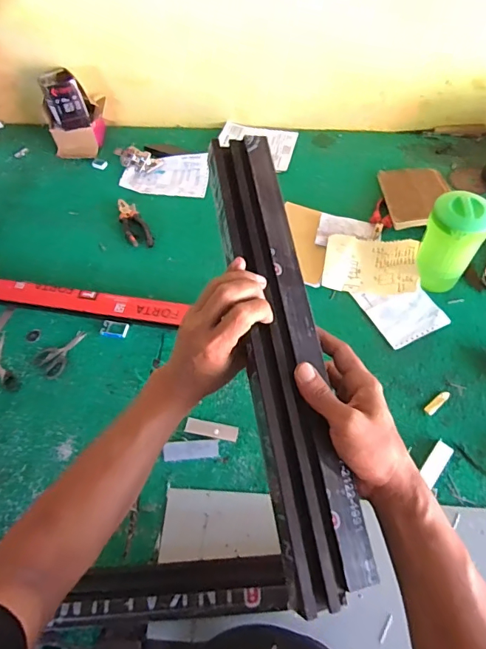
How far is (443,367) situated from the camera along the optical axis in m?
0.847

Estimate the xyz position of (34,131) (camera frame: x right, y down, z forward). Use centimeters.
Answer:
(-65.4, -60.6, 131.9)

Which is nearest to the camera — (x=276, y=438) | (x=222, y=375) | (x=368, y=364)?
(x=276, y=438)

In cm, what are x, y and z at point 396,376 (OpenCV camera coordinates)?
(29.5, 9.7, 85.1)

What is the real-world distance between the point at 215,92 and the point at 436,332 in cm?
90.8

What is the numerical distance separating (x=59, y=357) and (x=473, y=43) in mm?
1185

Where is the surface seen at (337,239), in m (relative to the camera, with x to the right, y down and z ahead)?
(0.219, -0.198, 0.993)

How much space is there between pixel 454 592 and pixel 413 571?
0.102 feet

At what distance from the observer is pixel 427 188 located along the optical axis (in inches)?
40.95

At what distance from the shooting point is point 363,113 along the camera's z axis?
1.179m

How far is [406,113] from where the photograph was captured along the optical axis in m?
1.160

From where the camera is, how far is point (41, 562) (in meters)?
0.380

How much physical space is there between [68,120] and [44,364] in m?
0.683

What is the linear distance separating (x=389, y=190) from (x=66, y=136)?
88.9 cm

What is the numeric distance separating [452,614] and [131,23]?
51.56 inches

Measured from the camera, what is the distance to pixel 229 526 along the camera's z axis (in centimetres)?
73.3

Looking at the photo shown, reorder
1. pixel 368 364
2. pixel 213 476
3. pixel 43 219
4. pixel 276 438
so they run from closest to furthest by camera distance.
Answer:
1. pixel 276 438
2. pixel 213 476
3. pixel 368 364
4. pixel 43 219

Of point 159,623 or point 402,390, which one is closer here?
point 159,623

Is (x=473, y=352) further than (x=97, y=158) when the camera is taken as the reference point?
No

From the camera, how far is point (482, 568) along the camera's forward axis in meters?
0.695

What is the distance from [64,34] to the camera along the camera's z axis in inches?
42.77

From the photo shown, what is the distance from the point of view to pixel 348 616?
2.155ft

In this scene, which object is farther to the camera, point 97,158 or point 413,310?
point 97,158
